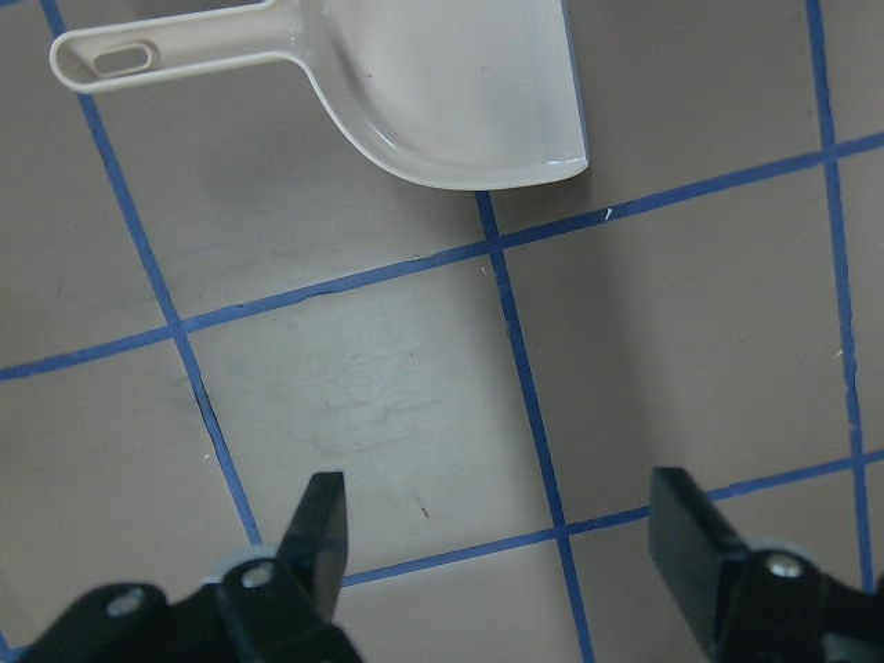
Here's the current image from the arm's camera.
Robot self-check: advance 4 inches in gripper direction; still short of the dustpan handle? Write 1 for yes and 0 for no.
Answer: 1
What lateral offset separates the dustpan handle from the gripper's fingertips? Roughly is fine. Tell me briefly.
Answer: From here, 6 inches to the left.
